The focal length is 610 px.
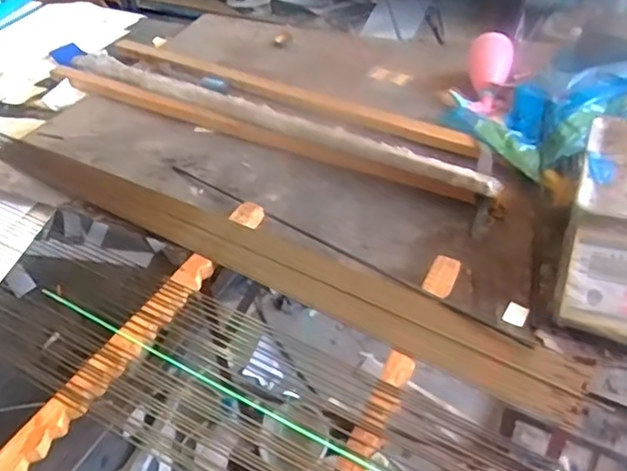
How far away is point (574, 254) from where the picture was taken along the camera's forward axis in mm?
719

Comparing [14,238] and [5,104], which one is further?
[5,104]

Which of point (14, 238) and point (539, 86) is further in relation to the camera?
point (539, 86)

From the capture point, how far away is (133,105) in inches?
46.00

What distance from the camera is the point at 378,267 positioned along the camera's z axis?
81.9 cm

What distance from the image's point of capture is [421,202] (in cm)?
93.3

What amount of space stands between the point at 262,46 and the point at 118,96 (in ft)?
1.202

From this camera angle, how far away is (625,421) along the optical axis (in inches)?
55.84

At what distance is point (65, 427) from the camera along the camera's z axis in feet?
2.197

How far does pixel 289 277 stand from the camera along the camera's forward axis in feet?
2.599

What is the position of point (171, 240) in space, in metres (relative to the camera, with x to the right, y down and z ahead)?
(-0.203, 0.007, 0.862)

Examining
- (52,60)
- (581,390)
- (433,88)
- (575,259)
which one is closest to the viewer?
(581,390)

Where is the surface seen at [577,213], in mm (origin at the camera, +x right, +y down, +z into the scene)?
(308, -26, 719)

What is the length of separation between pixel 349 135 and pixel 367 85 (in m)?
0.224

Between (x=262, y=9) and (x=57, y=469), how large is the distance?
1611mm

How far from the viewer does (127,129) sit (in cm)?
112.8

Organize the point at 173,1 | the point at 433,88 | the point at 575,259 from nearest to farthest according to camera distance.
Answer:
the point at 575,259 < the point at 433,88 < the point at 173,1

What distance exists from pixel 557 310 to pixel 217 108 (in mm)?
679

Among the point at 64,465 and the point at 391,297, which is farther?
the point at 64,465

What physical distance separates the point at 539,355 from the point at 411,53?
2.615 ft

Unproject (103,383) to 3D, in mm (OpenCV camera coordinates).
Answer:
(-242, 170, 696)

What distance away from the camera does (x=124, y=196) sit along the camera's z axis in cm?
94.5

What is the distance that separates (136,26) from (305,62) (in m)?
0.450
